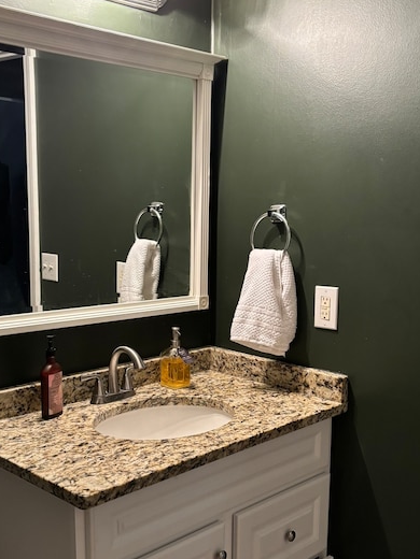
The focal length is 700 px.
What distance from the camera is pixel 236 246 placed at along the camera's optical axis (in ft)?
7.12

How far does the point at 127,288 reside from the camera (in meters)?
2.05

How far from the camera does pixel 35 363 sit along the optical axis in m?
1.83

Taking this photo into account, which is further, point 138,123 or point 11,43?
point 138,123

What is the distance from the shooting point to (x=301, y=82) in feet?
6.46

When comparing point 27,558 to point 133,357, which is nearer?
point 27,558

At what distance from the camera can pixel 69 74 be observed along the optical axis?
1.88 m

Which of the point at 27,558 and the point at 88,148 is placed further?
the point at 88,148

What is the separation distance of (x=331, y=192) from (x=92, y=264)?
69 cm

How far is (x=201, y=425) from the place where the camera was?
1.93 m

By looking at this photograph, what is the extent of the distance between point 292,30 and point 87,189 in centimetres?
71

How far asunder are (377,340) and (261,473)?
0.47m

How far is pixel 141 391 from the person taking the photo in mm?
1996

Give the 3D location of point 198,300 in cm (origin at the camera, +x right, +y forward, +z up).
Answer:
(-4, 220, -7)

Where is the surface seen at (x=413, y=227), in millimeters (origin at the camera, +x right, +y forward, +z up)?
(510, 1767, 129)

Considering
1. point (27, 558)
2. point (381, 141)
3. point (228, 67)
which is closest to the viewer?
point (27, 558)

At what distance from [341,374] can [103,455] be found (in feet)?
2.46

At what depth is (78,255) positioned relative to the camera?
1947mm

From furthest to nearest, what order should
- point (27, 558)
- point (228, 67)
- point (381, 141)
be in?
point (228, 67), point (381, 141), point (27, 558)

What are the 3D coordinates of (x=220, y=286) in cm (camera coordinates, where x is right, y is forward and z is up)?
(3, 224, -2)

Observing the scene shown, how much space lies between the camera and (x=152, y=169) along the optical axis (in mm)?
2106

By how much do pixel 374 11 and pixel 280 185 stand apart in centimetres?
50

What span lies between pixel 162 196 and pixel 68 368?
1.95 feet
